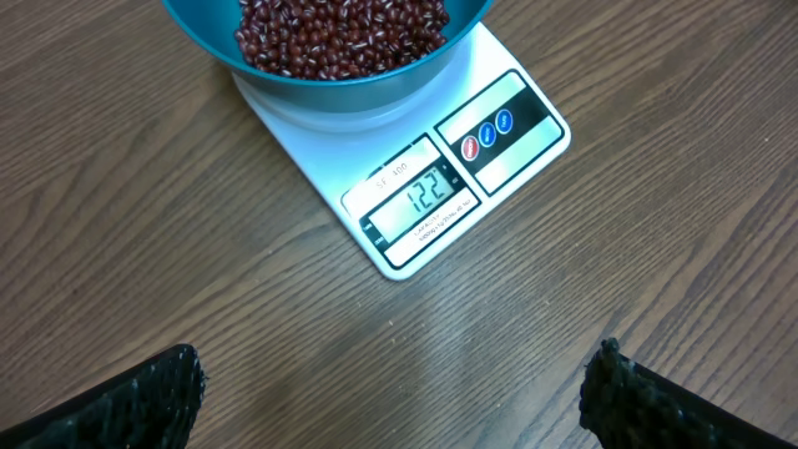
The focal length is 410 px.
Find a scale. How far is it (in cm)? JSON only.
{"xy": [414, 164], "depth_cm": 24.7}
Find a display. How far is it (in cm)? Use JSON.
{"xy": [428, 191], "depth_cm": 24.7}
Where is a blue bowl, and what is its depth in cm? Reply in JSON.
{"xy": [337, 94], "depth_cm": 17.9}
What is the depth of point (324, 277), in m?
0.253
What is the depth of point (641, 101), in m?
0.282
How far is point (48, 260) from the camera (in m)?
0.251
